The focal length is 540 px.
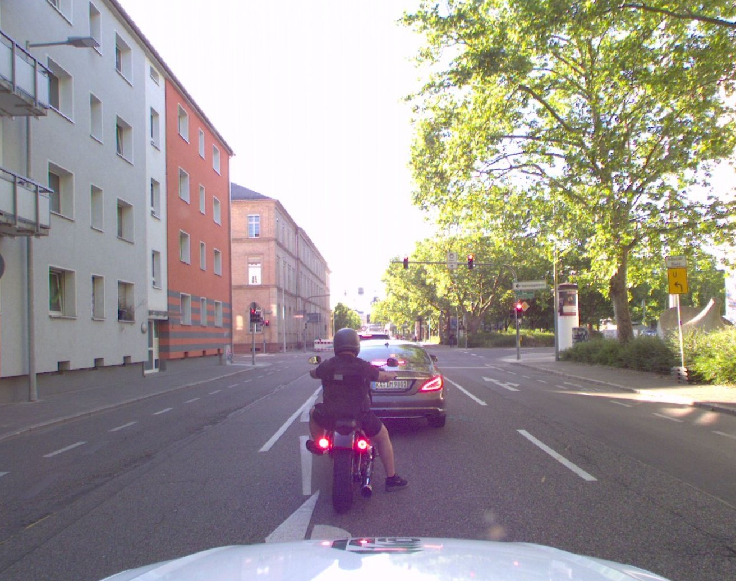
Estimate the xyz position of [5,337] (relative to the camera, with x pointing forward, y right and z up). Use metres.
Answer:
(12.48, -8.33, -1.10)

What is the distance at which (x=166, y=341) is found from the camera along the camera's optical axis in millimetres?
22260

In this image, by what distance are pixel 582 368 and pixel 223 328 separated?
1862cm

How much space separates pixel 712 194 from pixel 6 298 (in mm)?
22079

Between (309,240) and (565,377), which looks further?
(309,240)

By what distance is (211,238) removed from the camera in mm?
28632

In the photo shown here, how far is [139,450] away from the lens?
25.0 ft

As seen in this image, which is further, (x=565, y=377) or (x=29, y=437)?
(x=565, y=377)

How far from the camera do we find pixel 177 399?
14.0 meters

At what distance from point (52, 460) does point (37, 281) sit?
27.1ft

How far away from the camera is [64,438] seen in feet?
28.9

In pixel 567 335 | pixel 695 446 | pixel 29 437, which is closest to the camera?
pixel 695 446

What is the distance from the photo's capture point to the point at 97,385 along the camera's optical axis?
16702mm

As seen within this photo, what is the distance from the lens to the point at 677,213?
2293 cm

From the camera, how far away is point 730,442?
7412 mm

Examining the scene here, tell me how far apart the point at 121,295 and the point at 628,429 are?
16.5m

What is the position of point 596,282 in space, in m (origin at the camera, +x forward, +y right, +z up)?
(21.33, 8.91, 0.24)

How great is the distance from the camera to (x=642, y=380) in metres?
15.8

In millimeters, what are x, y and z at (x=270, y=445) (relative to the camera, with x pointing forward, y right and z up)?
(7575, -1386, -2178)

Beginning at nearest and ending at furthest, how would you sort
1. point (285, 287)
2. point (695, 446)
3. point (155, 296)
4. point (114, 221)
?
1. point (695, 446)
2. point (114, 221)
3. point (155, 296)
4. point (285, 287)

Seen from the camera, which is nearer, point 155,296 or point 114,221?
point 114,221

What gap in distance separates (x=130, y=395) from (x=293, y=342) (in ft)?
140

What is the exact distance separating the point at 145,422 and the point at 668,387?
1241 cm
